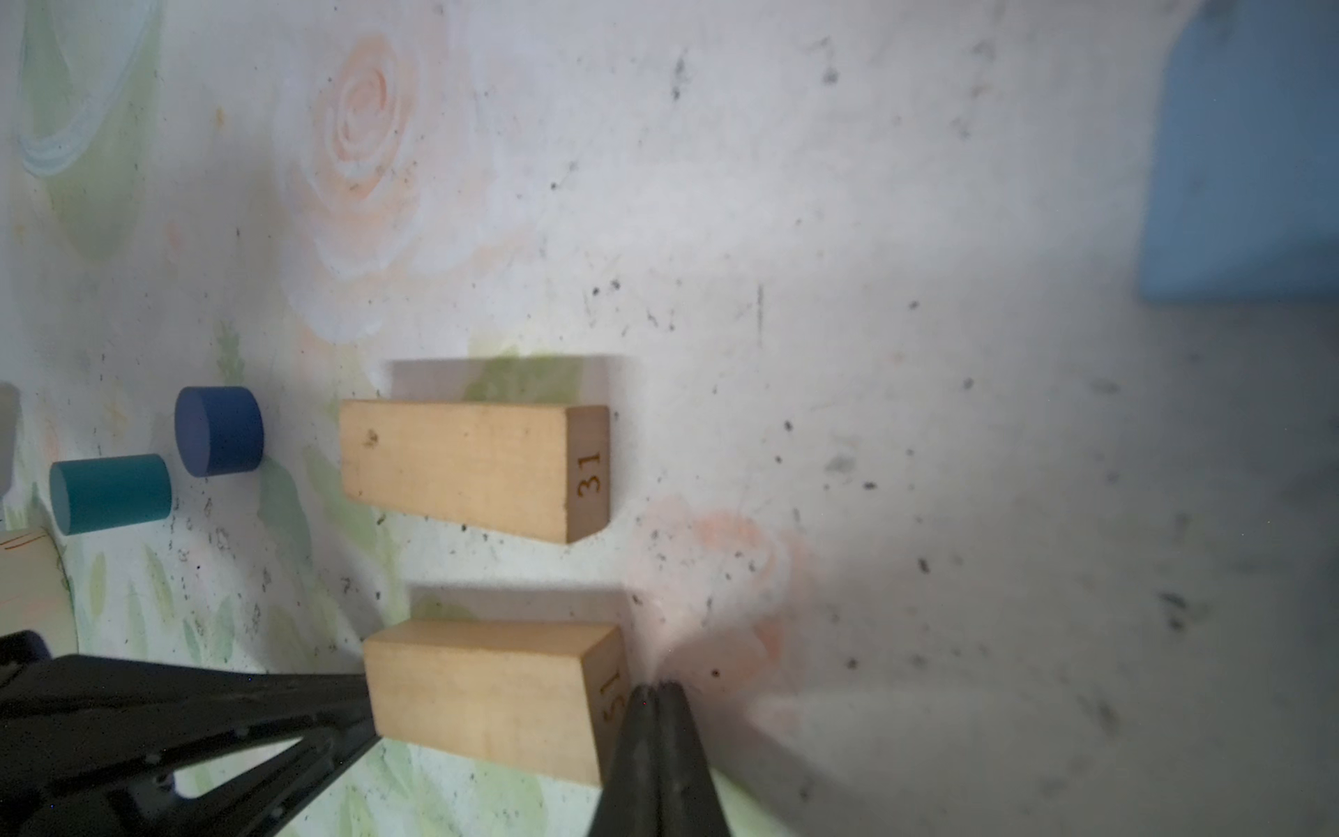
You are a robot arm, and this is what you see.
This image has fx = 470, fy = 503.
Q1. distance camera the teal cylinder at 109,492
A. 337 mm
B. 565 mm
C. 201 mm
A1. C

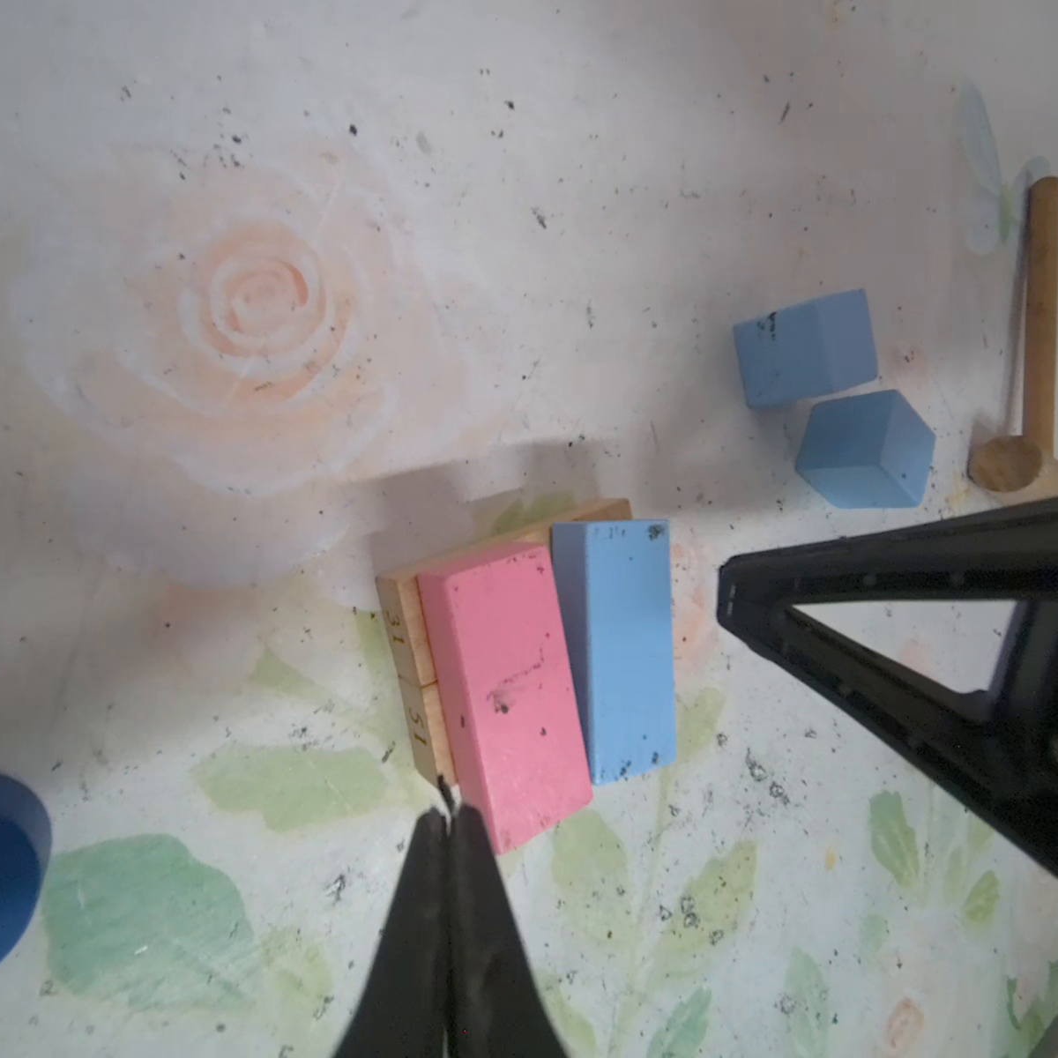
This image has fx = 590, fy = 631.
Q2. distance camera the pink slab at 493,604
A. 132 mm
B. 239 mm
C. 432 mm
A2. A

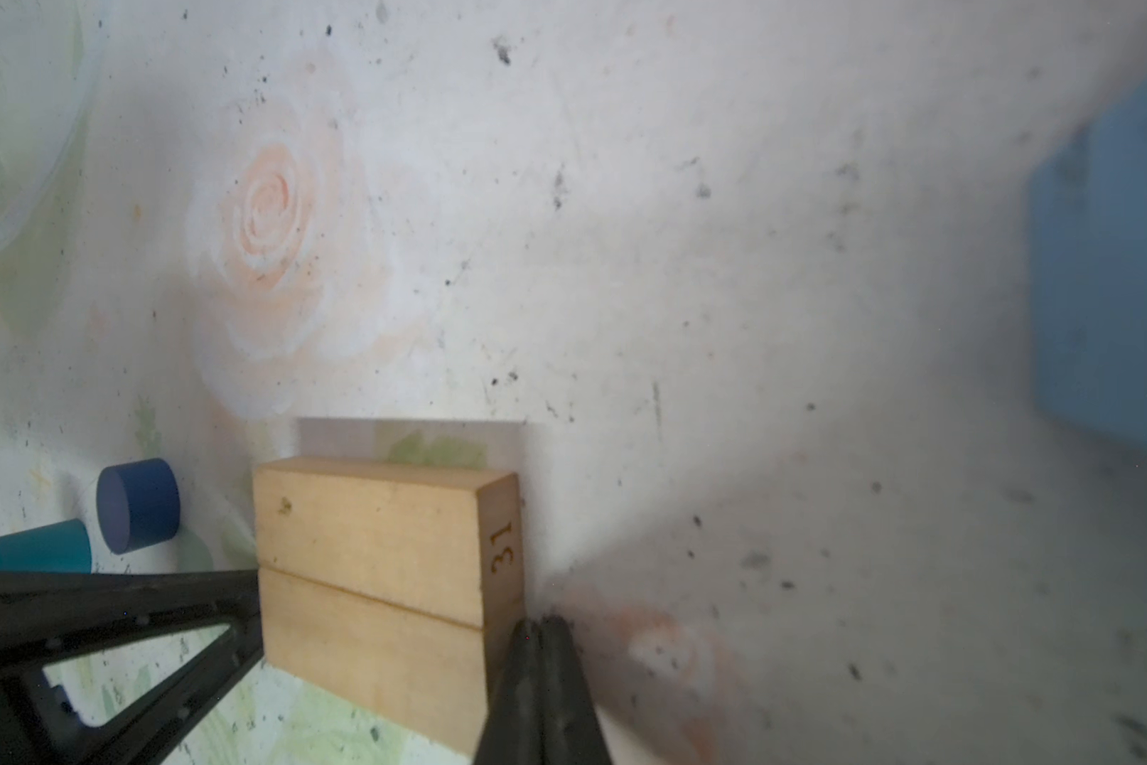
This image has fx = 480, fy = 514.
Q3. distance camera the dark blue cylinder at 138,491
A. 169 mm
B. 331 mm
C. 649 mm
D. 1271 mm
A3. A

